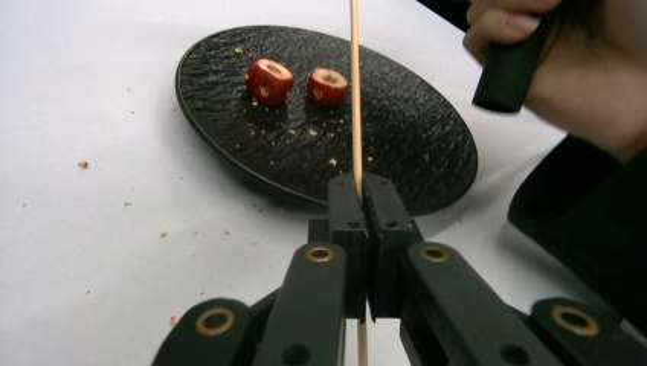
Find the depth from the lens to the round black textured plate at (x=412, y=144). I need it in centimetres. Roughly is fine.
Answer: 24 centimeters
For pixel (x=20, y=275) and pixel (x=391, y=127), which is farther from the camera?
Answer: pixel (x=391, y=127)
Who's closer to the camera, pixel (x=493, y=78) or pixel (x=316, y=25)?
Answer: pixel (x=493, y=78)
